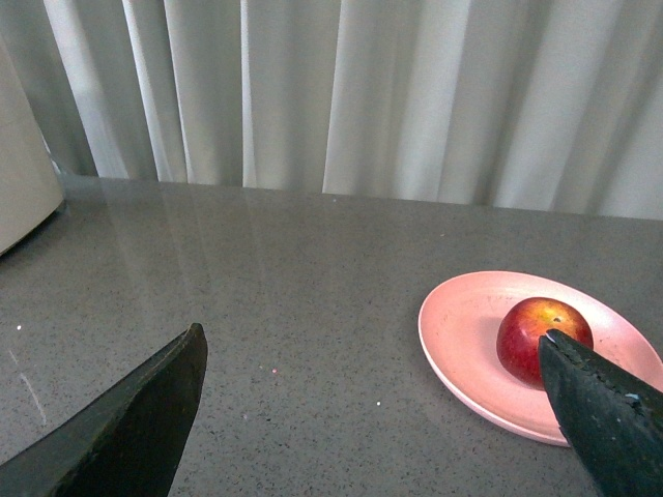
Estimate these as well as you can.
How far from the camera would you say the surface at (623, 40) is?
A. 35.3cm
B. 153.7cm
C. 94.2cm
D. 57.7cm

D

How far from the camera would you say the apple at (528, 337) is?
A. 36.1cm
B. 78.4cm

A

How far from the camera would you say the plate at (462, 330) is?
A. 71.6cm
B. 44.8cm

B

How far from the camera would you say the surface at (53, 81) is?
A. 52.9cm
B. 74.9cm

B

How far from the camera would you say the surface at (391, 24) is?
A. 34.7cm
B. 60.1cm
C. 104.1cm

B

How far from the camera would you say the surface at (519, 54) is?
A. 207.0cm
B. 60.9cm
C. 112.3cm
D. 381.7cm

B

